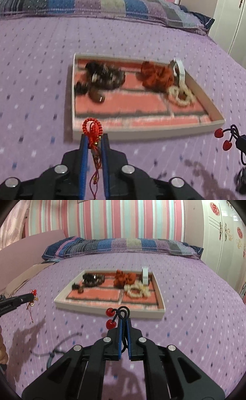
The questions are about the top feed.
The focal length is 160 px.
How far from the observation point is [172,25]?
3.550ft

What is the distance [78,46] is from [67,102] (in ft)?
0.906

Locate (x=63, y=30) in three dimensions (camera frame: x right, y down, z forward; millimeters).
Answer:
(-249, -303, 621)

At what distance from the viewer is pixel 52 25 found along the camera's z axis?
2.160ft

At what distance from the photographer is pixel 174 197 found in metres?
0.057

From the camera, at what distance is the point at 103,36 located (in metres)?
0.623

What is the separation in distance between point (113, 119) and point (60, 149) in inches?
4.44

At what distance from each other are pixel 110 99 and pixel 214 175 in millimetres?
262

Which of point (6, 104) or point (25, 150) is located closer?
point (25, 150)

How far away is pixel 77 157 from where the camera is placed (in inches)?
3.33

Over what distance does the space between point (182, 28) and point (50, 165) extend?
127.2 centimetres

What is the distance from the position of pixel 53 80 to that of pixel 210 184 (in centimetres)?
38.9

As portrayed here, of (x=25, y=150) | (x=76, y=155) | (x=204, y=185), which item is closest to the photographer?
(x=76, y=155)

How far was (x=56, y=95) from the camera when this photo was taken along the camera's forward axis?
0.307 meters

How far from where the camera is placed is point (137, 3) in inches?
38.02

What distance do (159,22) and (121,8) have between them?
297 mm

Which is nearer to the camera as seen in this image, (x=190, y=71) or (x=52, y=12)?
(x=190, y=71)

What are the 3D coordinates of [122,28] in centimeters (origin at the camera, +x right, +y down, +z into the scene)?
(0.9, -37.2, 79.2)

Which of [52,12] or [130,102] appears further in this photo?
[52,12]

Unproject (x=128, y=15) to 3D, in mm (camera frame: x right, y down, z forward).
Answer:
(56, -543, 946)

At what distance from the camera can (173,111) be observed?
0.355 metres

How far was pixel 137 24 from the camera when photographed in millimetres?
931

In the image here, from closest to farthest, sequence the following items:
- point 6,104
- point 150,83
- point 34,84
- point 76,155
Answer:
1. point 76,155
2. point 6,104
3. point 34,84
4. point 150,83
